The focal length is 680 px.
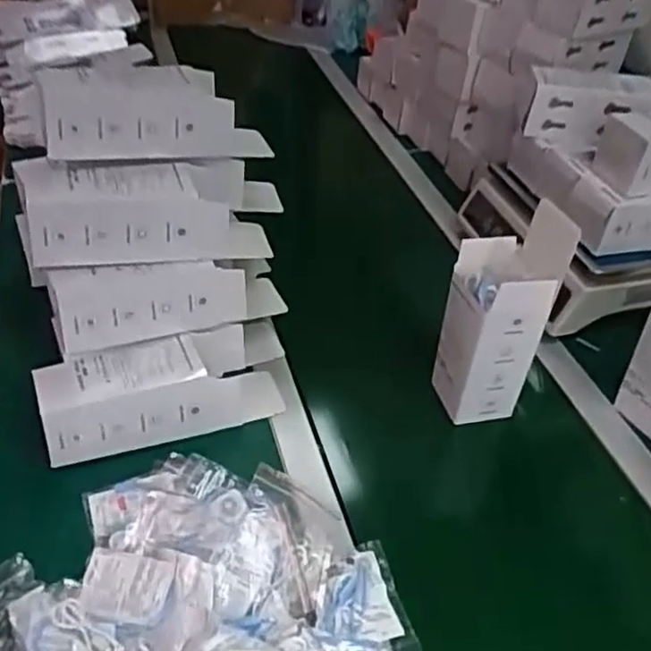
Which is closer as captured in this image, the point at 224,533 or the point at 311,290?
the point at 224,533

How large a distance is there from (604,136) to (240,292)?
50.6cm

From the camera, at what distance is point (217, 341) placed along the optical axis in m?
0.750

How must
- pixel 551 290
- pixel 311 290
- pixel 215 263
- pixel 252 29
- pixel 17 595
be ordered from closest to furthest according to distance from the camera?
pixel 17 595
pixel 551 290
pixel 215 263
pixel 311 290
pixel 252 29

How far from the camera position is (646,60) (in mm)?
990

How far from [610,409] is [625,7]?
526 mm

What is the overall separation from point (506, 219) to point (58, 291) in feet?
2.148

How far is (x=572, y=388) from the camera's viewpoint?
0.811m

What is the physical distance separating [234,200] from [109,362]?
243 mm

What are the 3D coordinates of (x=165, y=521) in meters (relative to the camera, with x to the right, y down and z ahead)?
(-0.143, 0.176, 0.610)

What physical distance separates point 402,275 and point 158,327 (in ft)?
1.743

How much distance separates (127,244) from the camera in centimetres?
67.7

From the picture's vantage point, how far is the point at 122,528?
61.9cm

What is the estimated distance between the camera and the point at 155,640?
53.3 centimetres

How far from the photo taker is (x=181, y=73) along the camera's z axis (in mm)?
743

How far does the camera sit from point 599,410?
2.586 ft

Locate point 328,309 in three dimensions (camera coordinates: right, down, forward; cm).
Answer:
(0.6, -2.9, 125.6)

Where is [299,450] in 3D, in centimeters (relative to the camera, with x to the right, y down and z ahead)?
(-3.2, 15.3, 83.3)

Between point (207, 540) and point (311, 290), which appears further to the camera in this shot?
point (311, 290)

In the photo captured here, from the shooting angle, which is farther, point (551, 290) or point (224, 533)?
point (551, 290)

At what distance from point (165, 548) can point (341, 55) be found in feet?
4.287

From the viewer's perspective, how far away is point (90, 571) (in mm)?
573

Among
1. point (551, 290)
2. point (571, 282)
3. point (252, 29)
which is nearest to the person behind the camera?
point (551, 290)
